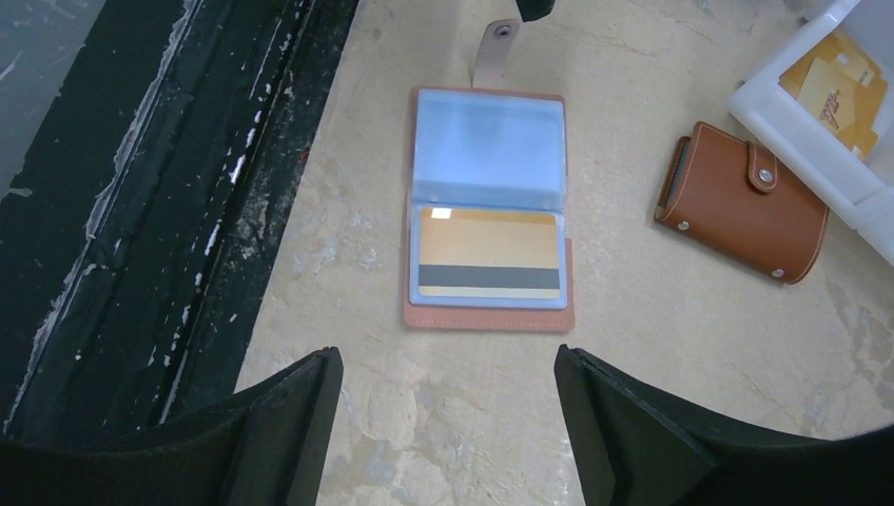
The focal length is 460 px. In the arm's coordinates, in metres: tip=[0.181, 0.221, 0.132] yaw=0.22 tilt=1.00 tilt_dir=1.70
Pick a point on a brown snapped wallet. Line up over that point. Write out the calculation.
Brown snapped wallet: pixel (743, 200)
Spot straight below the gripper: (419, 374)
Error right in the picture ≈ 0.211 m
Error up in the picture ≈ 0.109 m
Picture right, in the arm's axes = (cos(yaw), sin(yaw)) = (cos(0.22), sin(0.22)) = (0.976, 0.218)
Picture up, in the arm's axes = (-sin(yaw), cos(yaw)) = (-0.218, 0.976)
Move = error right × picture right + error up × picture up = 0.211 × (0.976, 0.218) + 0.109 × (-0.218, 0.976) = (0.182, 0.152) m
New position = tip + move = (0.181, 0.221) + (0.182, 0.152) = (0.363, 0.373) m
Length of the move = √(0.182² + 0.152²) = 0.237 m
Lined up already (within 0.02 m)? 0.237 ≥ 0.02, so no
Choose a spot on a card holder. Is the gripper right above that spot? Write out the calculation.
Card holder: pixel (488, 315)
Spot straight below the gripper: (419, 374)
Error right in the picture ≈ 0.040 m
Error up in the picture ≈ 0.033 m
Picture right, in the arm's axes = (cos(yaw), sin(yaw)) = (cos(0.22), sin(0.22)) = (0.976, 0.218)
Picture up, in the arm's axes = (-sin(yaw), cos(yaw)) = (-0.218, 0.976)
Move = error right × picture right + error up × picture up = 0.040 × (0.976, 0.218) + 0.033 × (-0.218, 0.976) = (0.032, 0.041) m
New position = tip + move = (0.181, 0.221) + (0.032, 0.041) = (0.213, 0.262) m
Length of the move = √(0.032² + 0.041²) = 0.052 m
Lined up (within 0.02 m)? 0.052 ≥ 0.02, so no
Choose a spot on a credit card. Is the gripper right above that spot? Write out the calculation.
Credit card: pixel (488, 251)
Spot straight below the gripper: (419, 374)
Error right in the picture ≈ 0.041 m
Error up in the picture ≈ 0.072 m
Picture right, in the arm's axes = (cos(yaw), sin(yaw)) = (cos(0.22), sin(0.22)) = (0.976, 0.218)
Picture up, in the arm's axes = (-sin(yaw), cos(yaw)) = (-0.218, 0.976)
Move = error right × picture right + error up × picture up = 0.041 × (0.976, 0.218) + 0.072 × (-0.218, 0.976) = (0.024, 0.079) m
New position = tip + move = (0.181, 0.221) + (0.024, 0.079) = (0.205, 0.300) m
Length of the move = √(0.024² + 0.079²) = 0.083 m
Lined up (within 0.02 m)? 0.083 ≥ 0.02, so no
